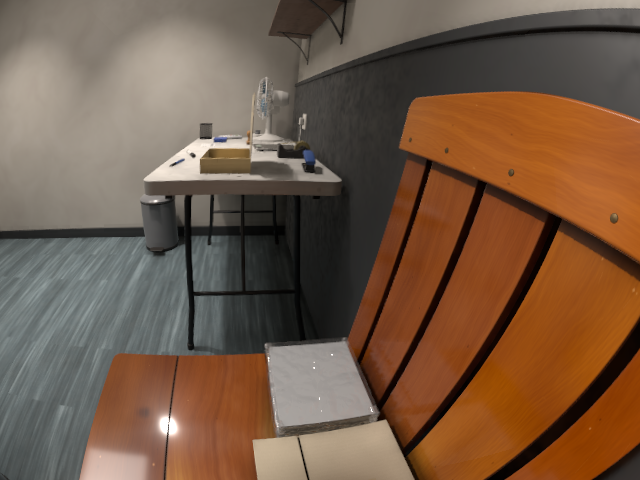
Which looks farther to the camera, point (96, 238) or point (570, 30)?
point (96, 238)

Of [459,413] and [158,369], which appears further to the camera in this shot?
[158,369]

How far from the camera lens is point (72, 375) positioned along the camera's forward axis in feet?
2.791

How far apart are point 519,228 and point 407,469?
351 millimetres

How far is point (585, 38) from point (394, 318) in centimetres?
47.8

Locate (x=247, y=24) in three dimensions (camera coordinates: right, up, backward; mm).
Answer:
(-480, 1426, -1611)

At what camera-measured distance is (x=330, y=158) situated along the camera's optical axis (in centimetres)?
111.1

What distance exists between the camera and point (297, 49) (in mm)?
1764

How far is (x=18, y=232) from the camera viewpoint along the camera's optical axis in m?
1.689

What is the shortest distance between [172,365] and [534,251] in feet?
2.105

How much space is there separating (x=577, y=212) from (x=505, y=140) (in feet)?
0.373

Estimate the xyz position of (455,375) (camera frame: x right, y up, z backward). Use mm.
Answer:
(166, -166, -319)

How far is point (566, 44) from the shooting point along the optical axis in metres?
0.205

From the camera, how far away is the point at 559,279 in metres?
0.210

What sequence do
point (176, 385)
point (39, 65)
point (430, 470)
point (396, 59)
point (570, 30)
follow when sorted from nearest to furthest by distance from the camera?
point (570, 30)
point (430, 470)
point (176, 385)
point (396, 59)
point (39, 65)

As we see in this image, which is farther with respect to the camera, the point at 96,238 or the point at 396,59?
the point at 96,238

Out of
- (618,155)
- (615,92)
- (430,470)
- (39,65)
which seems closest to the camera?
(618,155)

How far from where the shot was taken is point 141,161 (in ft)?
5.989

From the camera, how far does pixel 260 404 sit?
491mm

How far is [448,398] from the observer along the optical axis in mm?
330

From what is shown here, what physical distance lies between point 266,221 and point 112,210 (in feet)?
3.982

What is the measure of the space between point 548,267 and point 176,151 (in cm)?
213.3

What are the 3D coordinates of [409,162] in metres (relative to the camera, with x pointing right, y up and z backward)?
(0.148, 0.128, -0.474)
